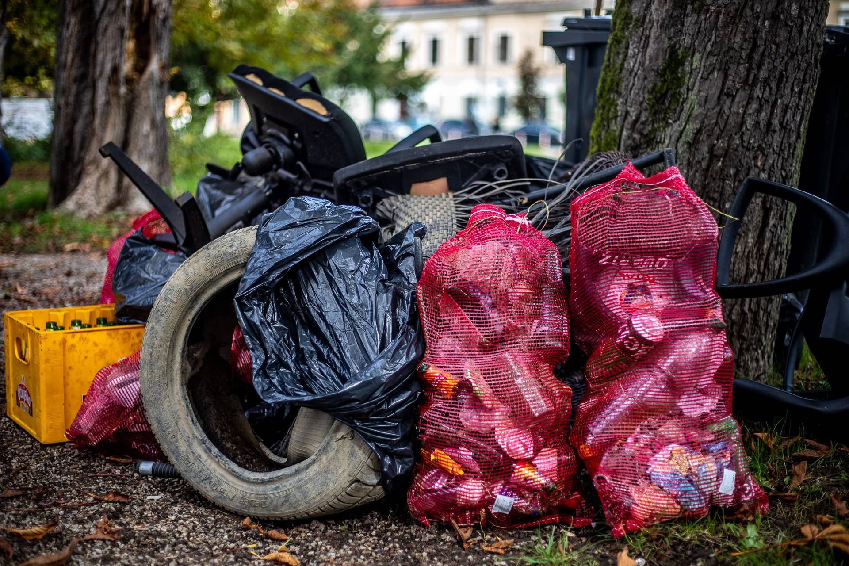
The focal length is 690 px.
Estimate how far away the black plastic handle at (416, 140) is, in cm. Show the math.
Edges: (385, 153), (442, 140)
True size: about 30.5 cm
Apparent size = sqrt((442 - 385)^2 + (153 - 140)^2) = 58 px
Depth = focal length * true size / apparent size = 690 * 30.5 / 58 = 362.8 cm
